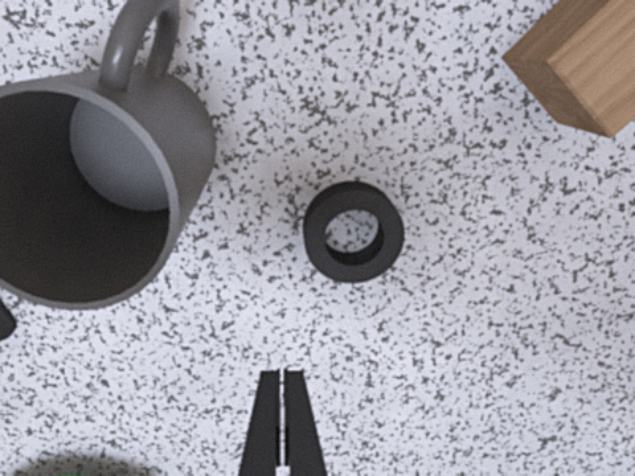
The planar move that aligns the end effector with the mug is one hundred eight millimetres left and thirty-two millimetres up.
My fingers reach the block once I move one hundred thirty-two millimetres right, eighty-nine millimetres up and ninety-four millimetres forward.
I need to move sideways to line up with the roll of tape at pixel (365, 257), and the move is forty-seven millimetres right.
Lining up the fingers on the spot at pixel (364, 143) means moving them forty-four millimetres right and forty-six millimetres up.
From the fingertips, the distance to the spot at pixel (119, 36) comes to one hundred twenty millimetres.
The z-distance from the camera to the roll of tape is two hundred seventy-one millimetres.
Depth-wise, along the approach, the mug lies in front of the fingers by one hundred thirty-seven millimetres.
